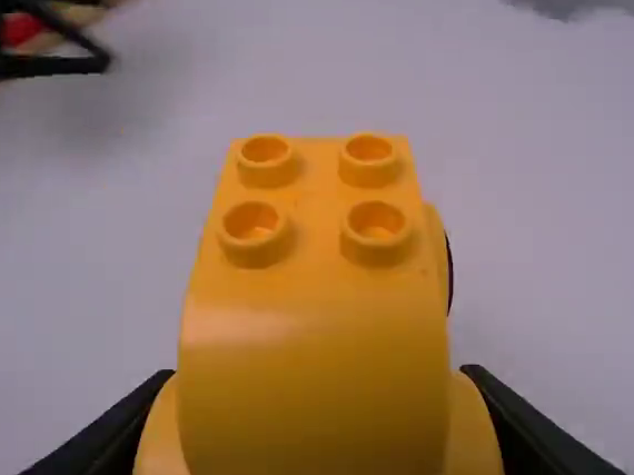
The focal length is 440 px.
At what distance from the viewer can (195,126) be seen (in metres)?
0.342

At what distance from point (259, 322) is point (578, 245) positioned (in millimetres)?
224

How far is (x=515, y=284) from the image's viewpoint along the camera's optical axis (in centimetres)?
22.5

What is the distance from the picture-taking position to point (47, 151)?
14.30 inches

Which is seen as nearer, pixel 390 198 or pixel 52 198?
pixel 390 198

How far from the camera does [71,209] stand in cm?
32.0

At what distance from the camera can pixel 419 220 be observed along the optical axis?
7.2 centimetres

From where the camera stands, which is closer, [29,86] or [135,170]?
[135,170]

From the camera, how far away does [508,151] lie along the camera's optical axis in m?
0.270

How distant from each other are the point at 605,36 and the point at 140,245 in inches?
14.16

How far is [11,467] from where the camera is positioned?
0.227 m

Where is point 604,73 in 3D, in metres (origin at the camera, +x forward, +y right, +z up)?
(0.290, 0.195, 0.111)

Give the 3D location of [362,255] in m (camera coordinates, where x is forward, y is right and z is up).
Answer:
(0.066, 0.007, -0.003)

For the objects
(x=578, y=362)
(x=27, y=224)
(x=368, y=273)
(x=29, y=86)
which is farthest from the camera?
(x=29, y=86)

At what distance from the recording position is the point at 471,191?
0.854 ft

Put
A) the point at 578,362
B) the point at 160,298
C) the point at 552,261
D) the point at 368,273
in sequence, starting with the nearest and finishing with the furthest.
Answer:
the point at 368,273 < the point at 578,362 < the point at 552,261 < the point at 160,298

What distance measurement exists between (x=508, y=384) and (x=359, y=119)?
7.74 inches

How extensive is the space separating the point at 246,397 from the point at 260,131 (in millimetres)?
287

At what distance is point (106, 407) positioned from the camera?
23.5 centimetres

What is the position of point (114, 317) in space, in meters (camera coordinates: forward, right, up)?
(0.264, -0.123, -0.048)

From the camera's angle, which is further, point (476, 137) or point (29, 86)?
point (29, 86)

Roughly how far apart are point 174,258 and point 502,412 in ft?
0.789

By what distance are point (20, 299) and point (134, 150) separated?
0.133 metres
